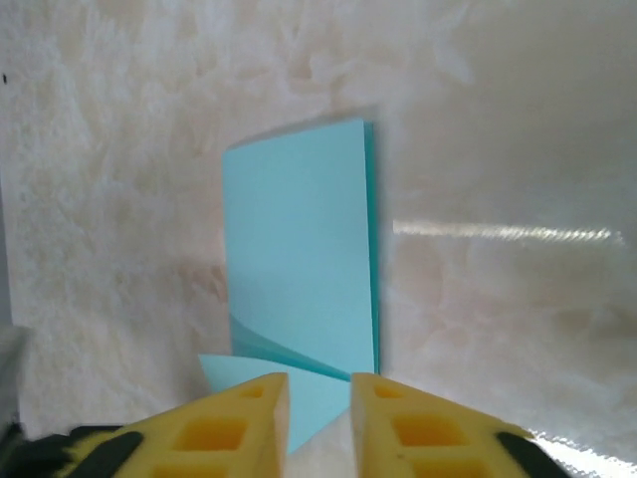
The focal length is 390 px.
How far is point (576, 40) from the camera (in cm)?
10.7
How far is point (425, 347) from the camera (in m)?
0.14
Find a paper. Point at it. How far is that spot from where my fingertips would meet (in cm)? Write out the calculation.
Where the fingertips would meet: pixel (321, 391), depth ≈ 9.3 cm
Paper: pixel (300, 208), depth ≈ 17.6 cm
Ahead = object depth - fingertip depth = 17.6 - 9.3 = 8.3 cm
Right of the fingertips ≈ -0.9 cm
Down from the fingertips ≈ -5.1 cm
Total distance = sqrt(ahead^2 + right^2 + down^2) = sqrt(8.3^2 + (-0.9)^2 + (-5.1)^2) = 9.8 cm
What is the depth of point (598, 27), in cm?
10.4
